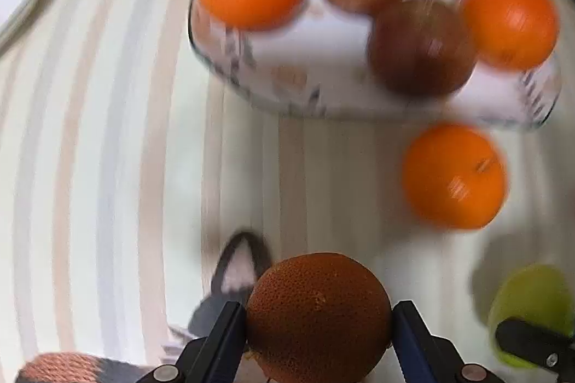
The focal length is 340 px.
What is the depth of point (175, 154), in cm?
17.8
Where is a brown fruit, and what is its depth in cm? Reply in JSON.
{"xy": [319, 313], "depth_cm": 9.6}
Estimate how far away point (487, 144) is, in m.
0.159
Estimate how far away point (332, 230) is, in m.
0.188
